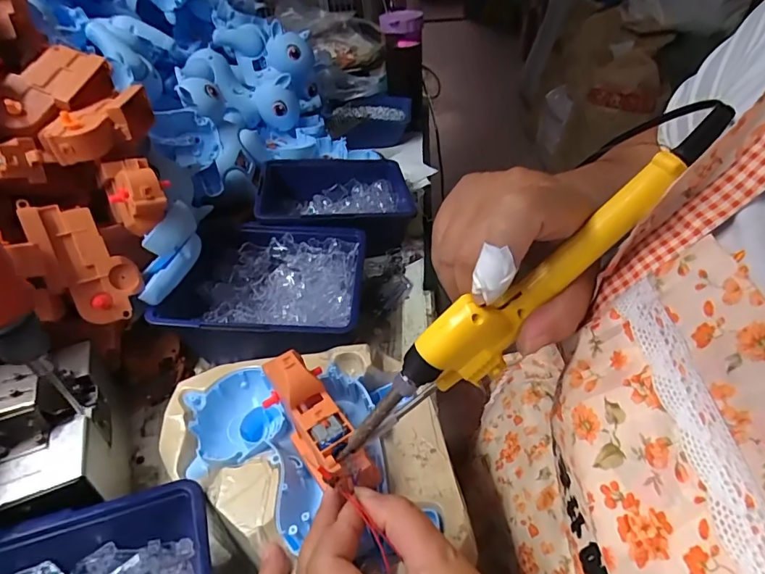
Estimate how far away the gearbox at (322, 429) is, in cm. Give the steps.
Opposite edges: (291, 350), (372, 488)
Real size ≈ 9.3 cm
Size in the image = √((372 - 291)² + (488 - 350)²) = 160 px
Focal length ≈ 460 px
Depth = focal length · real size / size in the image = 460 · 9.3 / 160 = 26.7 cm
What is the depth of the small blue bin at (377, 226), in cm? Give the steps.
Opposite edges: (265, 166), (415, 215)
Real size ≈ 18.4 cm
Size in the image = √((415 - 265)² + (215 - 166)²) = 158 px
Depth = focal length · real size / size in the image = 460 · 18.4 / 158 = 53.6 cm
